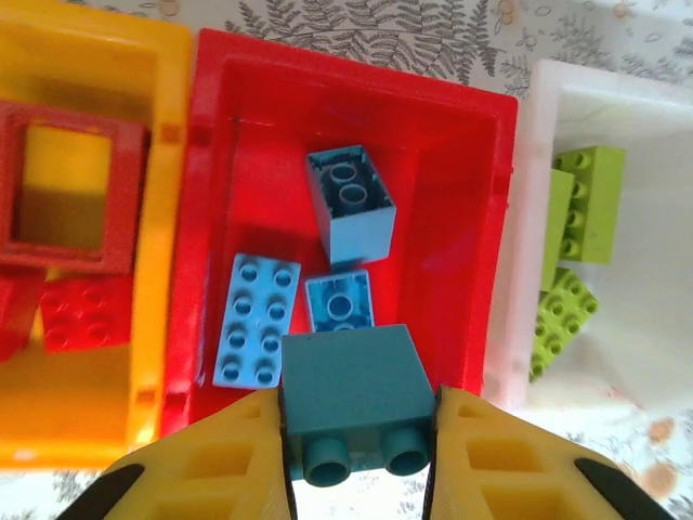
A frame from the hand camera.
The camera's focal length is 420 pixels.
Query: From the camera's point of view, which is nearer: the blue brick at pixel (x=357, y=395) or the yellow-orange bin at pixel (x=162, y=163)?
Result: The blue brick is nearer the lens.
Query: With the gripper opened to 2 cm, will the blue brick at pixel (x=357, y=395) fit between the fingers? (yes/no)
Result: No
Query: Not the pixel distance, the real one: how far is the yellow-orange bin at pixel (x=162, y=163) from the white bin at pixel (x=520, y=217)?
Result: It's about 13.3 cm.
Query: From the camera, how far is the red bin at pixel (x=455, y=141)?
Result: It's 18.9 cm away.
